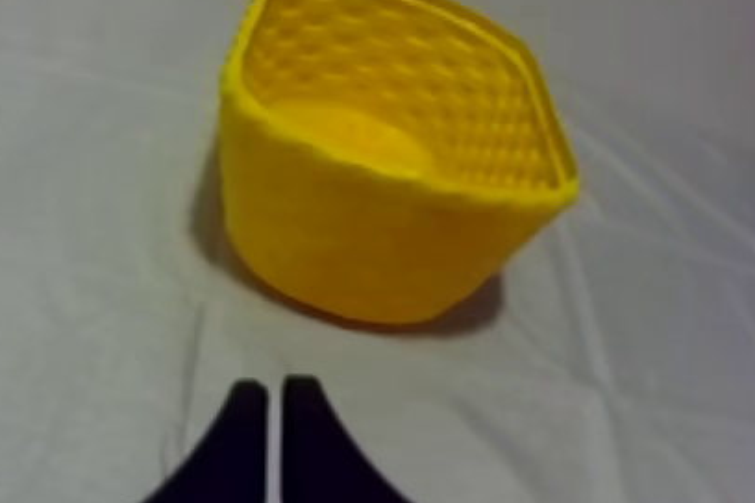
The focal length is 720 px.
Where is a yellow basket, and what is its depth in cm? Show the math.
Position in the image: (354, 211)
Endpoints: (223, 93), (552, 217)
Size in the image = sqrt((552 - 223)**2 + (217 - 93)**2) = 352 px
Physical size ~ 15.7 cm
Distance from the camera = focal length * physical size / size in the image = 720 * 15.7 / 352 = 32.1 cm
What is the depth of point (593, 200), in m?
0.520
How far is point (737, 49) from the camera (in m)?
0.634
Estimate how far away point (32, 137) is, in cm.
40.2
